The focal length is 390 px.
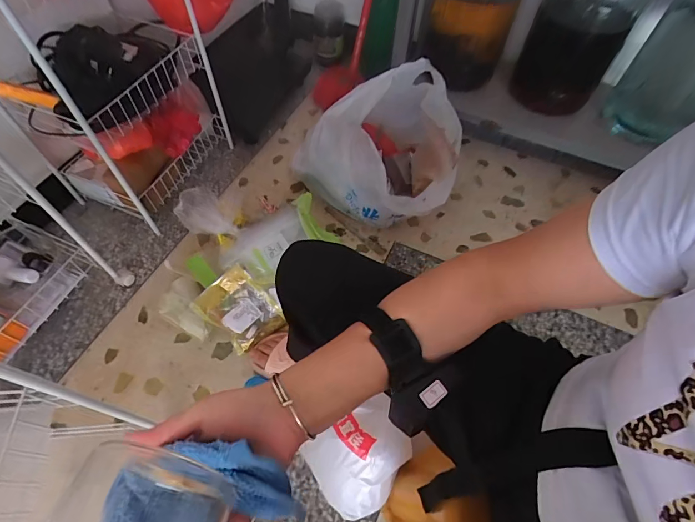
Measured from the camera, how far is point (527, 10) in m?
1.152

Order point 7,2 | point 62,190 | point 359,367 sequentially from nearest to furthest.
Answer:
1. point 359,367
2. point 7,2
3. point 62,190

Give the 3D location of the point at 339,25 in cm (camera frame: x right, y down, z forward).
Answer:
(-3.5, -103.4, 169.9)

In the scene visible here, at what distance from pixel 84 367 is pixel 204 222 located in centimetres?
40.0

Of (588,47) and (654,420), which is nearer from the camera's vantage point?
(654,420)

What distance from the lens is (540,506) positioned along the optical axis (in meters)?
0.313

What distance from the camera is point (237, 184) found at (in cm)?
114.0

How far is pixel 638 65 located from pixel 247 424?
1280 mm

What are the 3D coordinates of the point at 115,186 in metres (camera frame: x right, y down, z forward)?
(-0.558, -0.178, 0.930)

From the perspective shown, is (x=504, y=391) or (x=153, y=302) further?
(x=153, y=302)

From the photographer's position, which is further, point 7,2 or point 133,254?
point 133,254

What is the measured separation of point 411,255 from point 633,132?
0.802m

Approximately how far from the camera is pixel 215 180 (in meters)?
1.158

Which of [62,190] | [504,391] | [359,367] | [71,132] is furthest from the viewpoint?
[62,190]

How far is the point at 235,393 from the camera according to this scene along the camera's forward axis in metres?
0.312

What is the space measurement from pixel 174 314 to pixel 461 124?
982 mm

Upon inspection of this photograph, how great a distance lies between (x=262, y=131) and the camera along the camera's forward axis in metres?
1.320

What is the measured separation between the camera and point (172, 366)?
844 mm

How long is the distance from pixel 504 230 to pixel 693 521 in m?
0.985

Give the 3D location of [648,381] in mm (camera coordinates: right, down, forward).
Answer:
(176, 70, 226)

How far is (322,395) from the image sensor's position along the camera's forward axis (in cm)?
32.7

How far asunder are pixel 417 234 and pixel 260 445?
0.865m

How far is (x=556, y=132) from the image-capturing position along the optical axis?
46.78 inches
